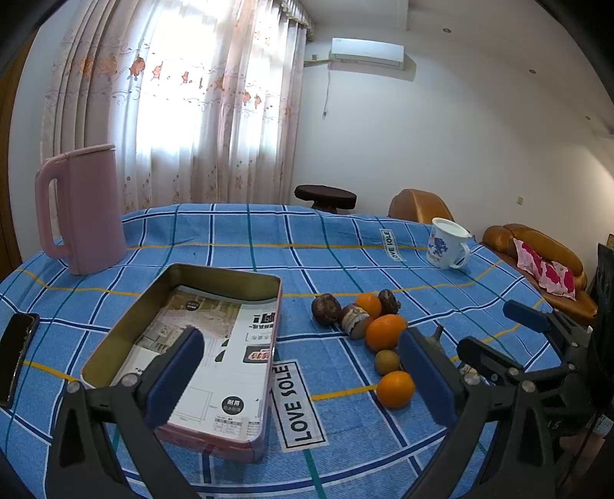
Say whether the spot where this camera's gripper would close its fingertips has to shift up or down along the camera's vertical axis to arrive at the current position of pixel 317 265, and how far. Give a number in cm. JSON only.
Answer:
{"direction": "up", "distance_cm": 3.1}

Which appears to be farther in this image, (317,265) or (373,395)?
(317,265)

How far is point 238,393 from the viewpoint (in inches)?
6.93

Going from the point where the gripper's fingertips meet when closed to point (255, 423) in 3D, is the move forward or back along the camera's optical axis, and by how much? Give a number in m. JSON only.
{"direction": "forward", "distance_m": 0.022}

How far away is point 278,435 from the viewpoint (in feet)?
0.481

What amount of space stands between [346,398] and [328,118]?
8.788 ft

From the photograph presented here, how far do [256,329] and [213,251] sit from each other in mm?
210

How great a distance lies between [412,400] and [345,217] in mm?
406

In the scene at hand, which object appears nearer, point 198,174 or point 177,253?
point 177,253

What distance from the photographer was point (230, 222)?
0.451 metres

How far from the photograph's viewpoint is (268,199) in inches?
85.58

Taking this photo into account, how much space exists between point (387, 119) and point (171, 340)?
2.673 m

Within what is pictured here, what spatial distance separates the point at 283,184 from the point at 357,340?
7.694 ft

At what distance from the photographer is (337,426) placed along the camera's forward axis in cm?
15.8

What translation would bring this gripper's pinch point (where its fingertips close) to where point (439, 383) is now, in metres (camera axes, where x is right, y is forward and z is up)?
(0.050, -0.065, -0.009)

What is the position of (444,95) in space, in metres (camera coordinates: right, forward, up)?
(1.576, 1.705, 1.836)

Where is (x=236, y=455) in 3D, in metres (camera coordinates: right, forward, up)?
(-0.042, 0.111, -0.127)

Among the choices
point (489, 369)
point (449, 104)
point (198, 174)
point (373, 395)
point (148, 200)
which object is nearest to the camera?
point (489, 369)

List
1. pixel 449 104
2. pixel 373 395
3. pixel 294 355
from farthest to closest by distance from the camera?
pixel 449 104 → pixel 294 355 → pixel 373 395

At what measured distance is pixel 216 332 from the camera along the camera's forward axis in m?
0.239

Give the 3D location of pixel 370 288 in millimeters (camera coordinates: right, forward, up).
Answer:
(113, 363, -41)

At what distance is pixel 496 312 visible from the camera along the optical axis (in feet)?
1.045

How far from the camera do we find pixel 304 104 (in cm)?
221.1

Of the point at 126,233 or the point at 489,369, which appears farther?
the point at 126,233

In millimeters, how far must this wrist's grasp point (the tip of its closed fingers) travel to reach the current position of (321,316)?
139

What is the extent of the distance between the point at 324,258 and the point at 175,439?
1.223 feet

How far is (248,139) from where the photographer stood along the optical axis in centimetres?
164.4
